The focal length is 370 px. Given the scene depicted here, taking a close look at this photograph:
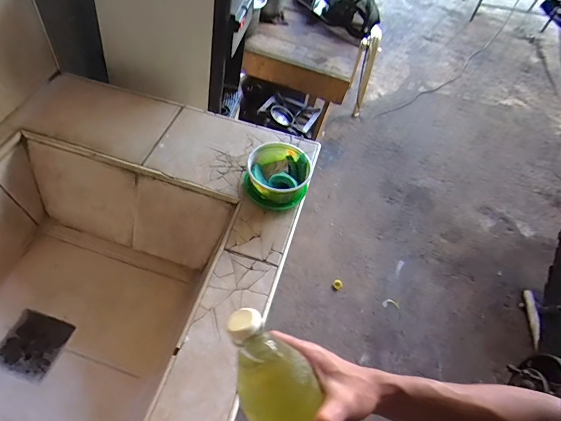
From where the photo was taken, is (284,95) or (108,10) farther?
(284,95)

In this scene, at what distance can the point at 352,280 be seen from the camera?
166.8 centimetres

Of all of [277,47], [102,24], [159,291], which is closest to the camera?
[159,291]

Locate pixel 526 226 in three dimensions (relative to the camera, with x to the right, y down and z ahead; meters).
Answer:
(1.354, 0.090, 2.150)

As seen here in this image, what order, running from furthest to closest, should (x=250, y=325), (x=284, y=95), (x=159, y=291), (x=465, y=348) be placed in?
(x=284, y=95)
(x=465, y=348)
(x=159, y=291)
(x=250, y=325)

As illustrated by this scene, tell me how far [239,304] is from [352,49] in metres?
1.268

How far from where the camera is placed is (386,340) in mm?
1531

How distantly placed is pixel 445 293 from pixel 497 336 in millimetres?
255

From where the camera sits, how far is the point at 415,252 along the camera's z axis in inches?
72.54

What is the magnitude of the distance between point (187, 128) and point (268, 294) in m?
0.398

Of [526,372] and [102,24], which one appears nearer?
[102,24]

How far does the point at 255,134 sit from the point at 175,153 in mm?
172

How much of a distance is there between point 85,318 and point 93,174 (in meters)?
0.275

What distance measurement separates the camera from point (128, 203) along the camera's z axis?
0.719 meters

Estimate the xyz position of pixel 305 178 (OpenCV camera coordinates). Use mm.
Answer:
(43, -59, 681)

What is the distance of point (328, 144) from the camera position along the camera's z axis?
2.219 m

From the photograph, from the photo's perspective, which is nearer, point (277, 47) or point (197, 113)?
point (197, 113)

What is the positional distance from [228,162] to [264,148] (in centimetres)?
7.9

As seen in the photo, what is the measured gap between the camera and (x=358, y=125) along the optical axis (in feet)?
7.929

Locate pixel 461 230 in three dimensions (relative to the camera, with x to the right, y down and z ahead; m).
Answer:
(0.942, 0.104, 2.008)

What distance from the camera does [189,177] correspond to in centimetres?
68.6

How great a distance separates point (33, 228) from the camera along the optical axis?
0.753 m

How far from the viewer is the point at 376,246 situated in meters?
1.842
